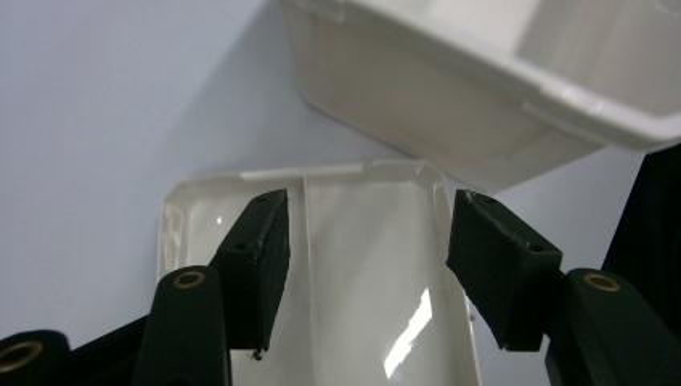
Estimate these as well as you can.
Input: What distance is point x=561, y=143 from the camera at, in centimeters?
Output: about 15.0 centimeters
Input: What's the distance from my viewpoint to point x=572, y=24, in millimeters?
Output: about 264 millimeters
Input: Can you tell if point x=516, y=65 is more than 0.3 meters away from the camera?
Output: no
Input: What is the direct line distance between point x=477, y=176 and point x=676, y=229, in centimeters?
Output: about 13.1 centimeters
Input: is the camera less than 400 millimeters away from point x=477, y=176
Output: yes
